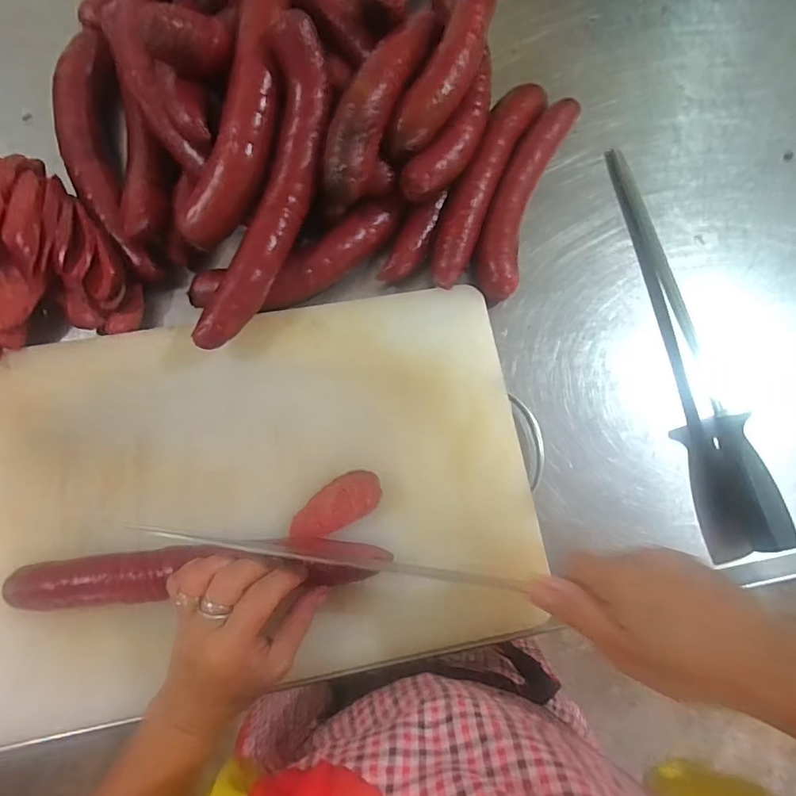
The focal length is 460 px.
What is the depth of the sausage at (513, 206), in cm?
46.8
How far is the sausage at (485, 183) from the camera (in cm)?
45.0
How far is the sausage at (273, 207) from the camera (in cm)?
38.0
